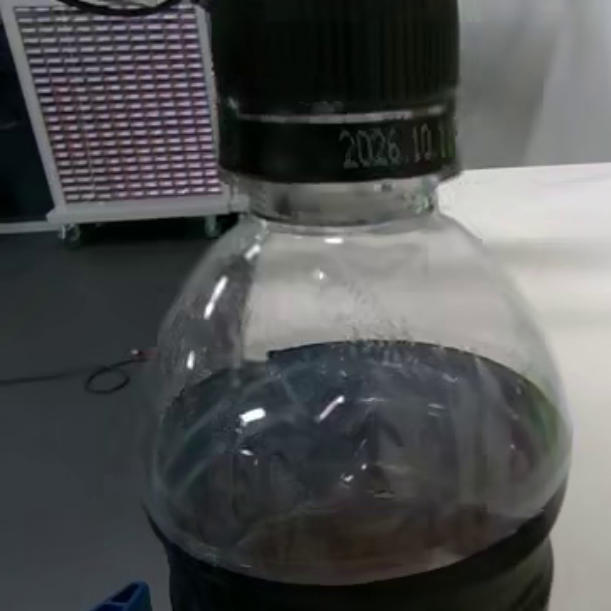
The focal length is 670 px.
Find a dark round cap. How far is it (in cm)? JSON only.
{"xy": [303, 41], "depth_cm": 7.0}
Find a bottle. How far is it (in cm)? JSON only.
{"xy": [357, 466], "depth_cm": 7.9}
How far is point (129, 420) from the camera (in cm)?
184.2
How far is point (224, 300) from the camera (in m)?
0.09
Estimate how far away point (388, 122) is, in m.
0.07
